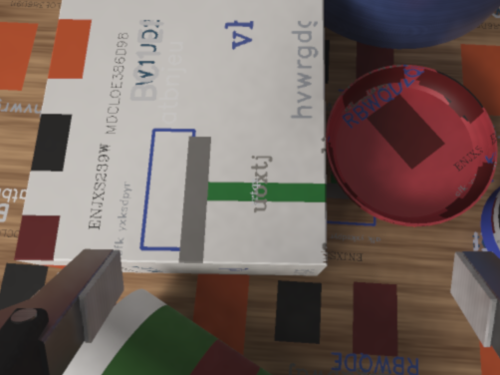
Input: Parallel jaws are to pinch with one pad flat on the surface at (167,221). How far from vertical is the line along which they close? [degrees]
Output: 0°
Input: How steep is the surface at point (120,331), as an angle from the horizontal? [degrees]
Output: 33°
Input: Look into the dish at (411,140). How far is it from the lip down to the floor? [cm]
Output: 1.5 cm
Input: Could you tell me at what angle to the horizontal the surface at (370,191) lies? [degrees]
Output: 0°
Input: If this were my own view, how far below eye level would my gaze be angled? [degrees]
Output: 75°
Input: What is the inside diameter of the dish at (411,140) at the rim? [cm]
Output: 9.8 cm
